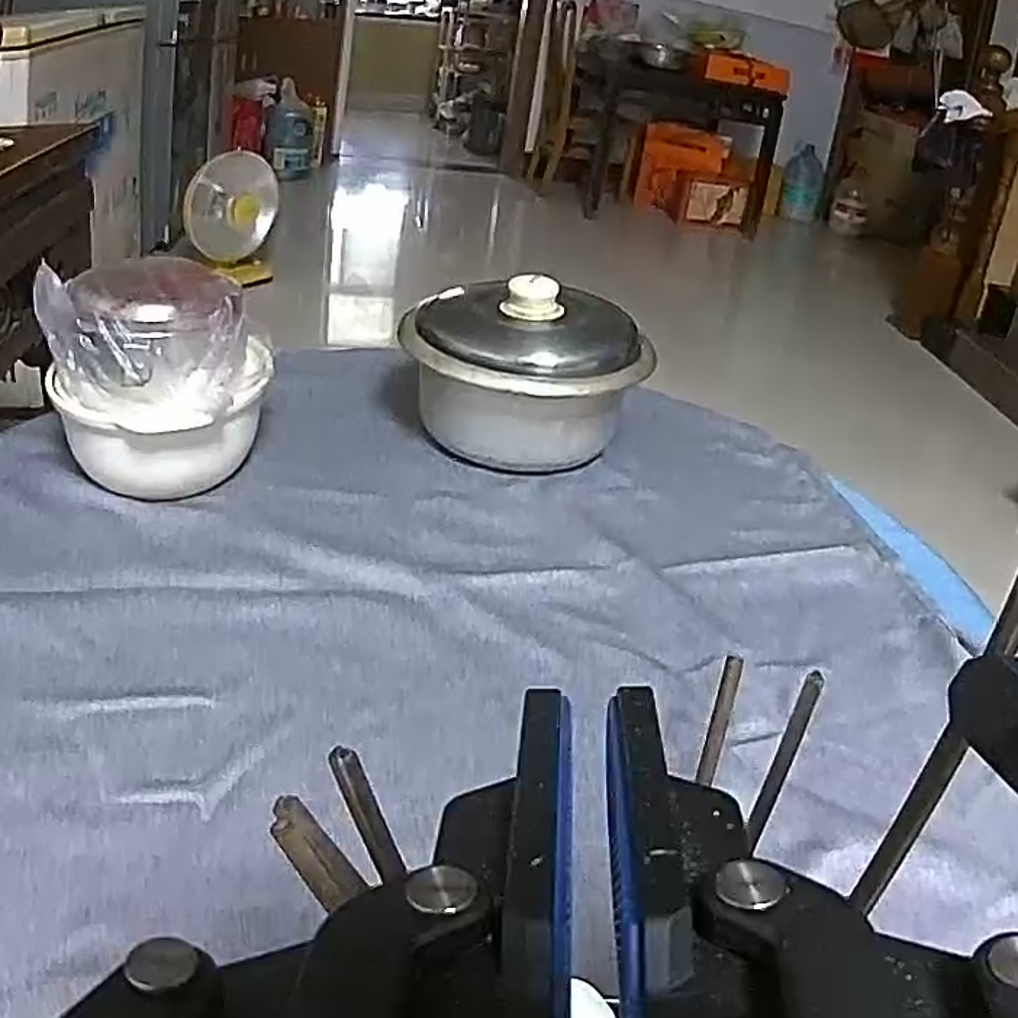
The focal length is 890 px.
(1) If x were measured leftward from the right edge, which of the grey cloth located at [86, 696] and the image centre would have the higher x, the object or the centre?
A) the object B) the centre
Solution: A
(2) Suppose two grippers wait at opposite side edges of the image. Which one, right or left, has the longer reach to the plastic bag located at [142, 337]?
A) right B) left
Solution: A
